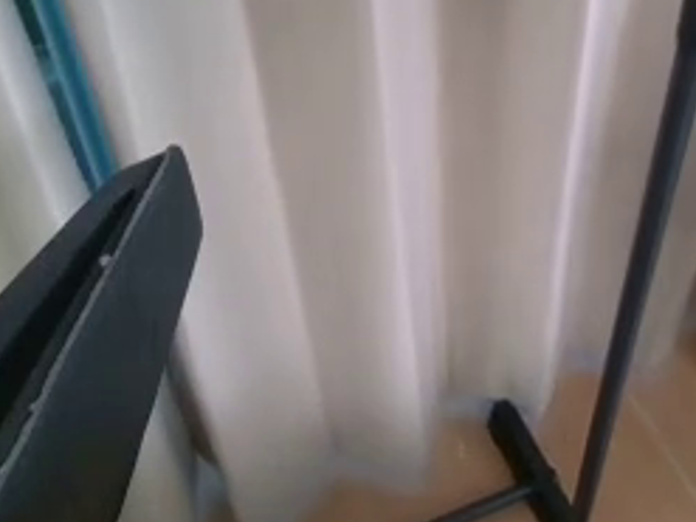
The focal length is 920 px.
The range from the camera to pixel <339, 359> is 101.8 cm.
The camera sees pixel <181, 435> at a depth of 97.9 cm.
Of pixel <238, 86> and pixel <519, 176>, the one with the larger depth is pixel <519, 176>.
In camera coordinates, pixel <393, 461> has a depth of 115.5 cm.
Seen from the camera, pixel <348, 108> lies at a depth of 73.5 cm.
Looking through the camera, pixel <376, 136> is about 74.6 cm away.
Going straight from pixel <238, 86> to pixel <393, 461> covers 58.7 cm.
